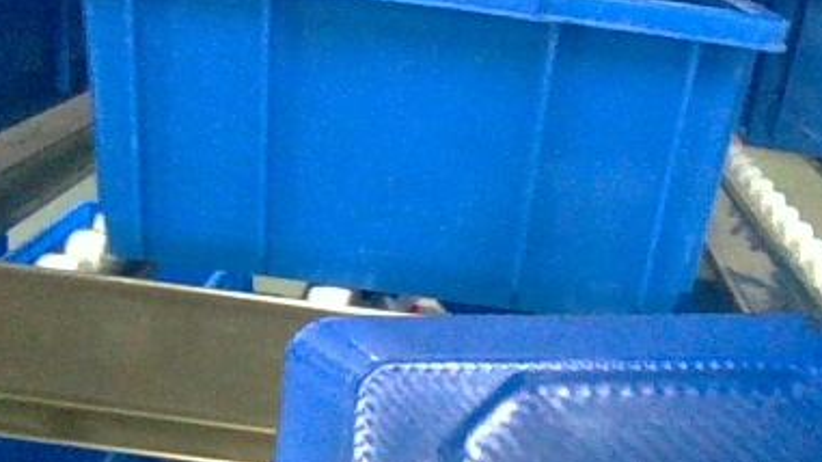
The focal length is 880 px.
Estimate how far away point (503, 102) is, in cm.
41.2
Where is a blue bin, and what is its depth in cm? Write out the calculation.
Location: (555, 78)
Edge pixels: (96, 79), (728, 137)
Apparent size = √((728 - 96)² + (137 - 79)²) = 635 px
Physical size ≈ 30.4 cm
Depth = focal length × physical size / apparent size = 880 × 30.4 / 635 = 42.1 cm
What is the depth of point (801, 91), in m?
0.85
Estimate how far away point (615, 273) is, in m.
0.45
